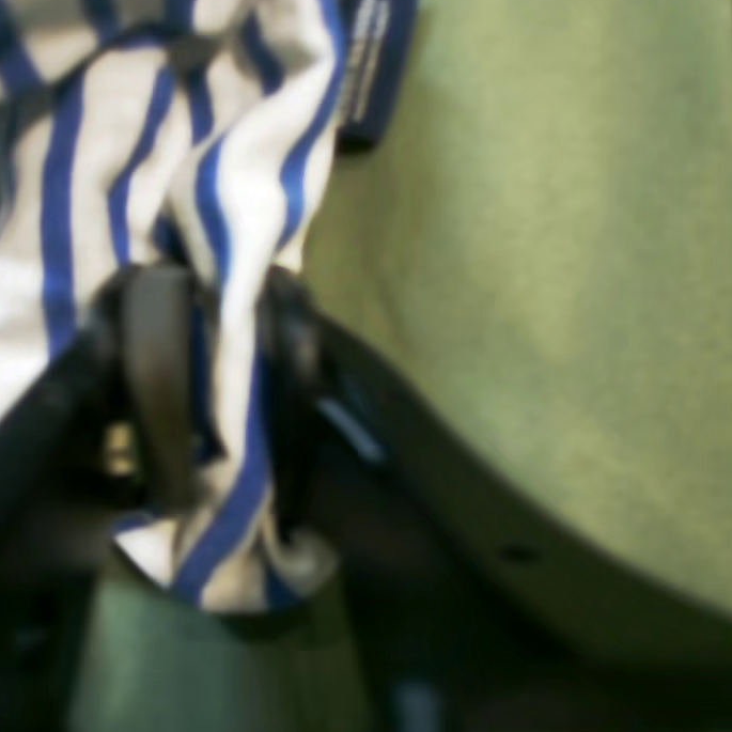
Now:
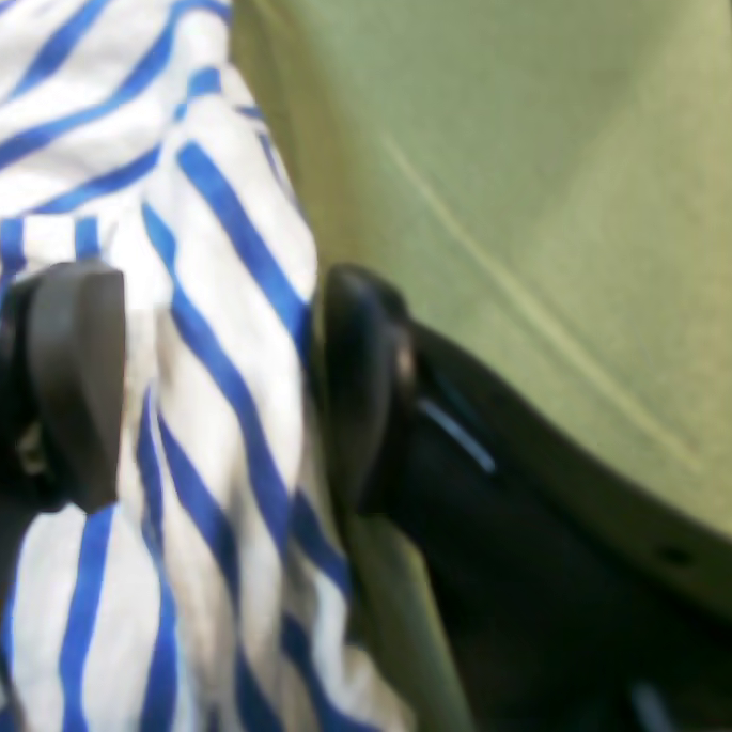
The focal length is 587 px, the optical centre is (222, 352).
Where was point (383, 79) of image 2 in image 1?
out of view
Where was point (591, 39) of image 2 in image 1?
out of view
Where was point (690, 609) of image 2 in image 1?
on the gripper
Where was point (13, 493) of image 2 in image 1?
on the gripper
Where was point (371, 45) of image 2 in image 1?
out of view
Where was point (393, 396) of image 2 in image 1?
on the gripper
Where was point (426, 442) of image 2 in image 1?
on the gripper
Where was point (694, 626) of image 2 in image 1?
on the gripper
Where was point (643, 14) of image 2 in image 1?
out of view
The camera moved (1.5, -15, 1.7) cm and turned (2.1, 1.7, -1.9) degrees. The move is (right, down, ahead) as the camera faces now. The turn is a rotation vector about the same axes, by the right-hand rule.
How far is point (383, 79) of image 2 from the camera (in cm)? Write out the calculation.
Match in image 1: out of view, so can't triangulate
Estimated depth ≈ 13.9 cm
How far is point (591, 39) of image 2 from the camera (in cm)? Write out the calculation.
Match in image 1: out of view, so can't triangulate
Estimated depth ≈ 12.8 cm
